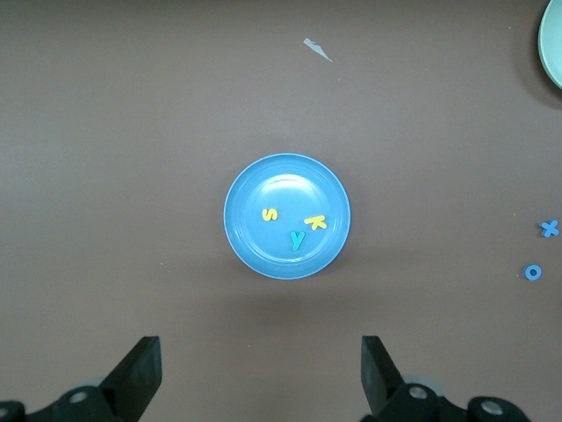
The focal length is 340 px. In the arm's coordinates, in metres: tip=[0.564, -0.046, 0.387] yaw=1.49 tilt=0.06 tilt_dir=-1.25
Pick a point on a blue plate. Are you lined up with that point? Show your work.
Blue plate: at (287, 214)
Going straight down, the gripper lands at: (290, 226)
Gap right in the picture ≈ -0.006 m
Gap up in the picture ≈ 0.020 m
Picture right, in the arm's axes = (cos(yaw), sin(yaw)) = (cos(1.49), sin(1.49)) = (0.081, 0.997)
Picture up, in the arm's axes = (-sin(yaw), cos(yaw)) = (-0.997, 0.081)
Move = gap right × picture right + gap up × picture up = -0.006 × (0.081, 0.997) + 0.020 × (-0.997, 0.081) = (-0.020, -0.004) m
Target = tip + move = (0.564, -0.046) + (-0.020, -0.004) = (0.544, -0.050) m
Length of the move = √((-0.020)² + (-0.004)²) = 0.02040 m
Lined up (within 0.02 m)? 0.02040 ≥ 0.02, so no
